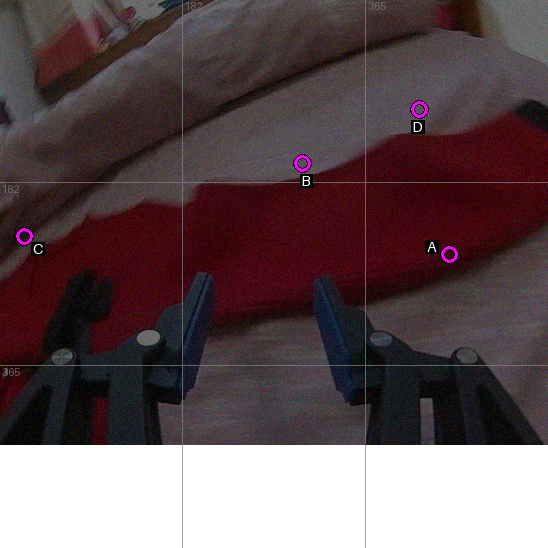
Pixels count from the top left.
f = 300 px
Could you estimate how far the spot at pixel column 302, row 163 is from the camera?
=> 28 centimeters
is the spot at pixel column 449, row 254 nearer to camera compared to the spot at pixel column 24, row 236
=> yep
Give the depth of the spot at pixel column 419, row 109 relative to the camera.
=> 27 centimeters
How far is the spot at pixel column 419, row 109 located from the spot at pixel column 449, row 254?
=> 19 centimeters
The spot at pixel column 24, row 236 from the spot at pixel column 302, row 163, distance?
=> 59 centimeters
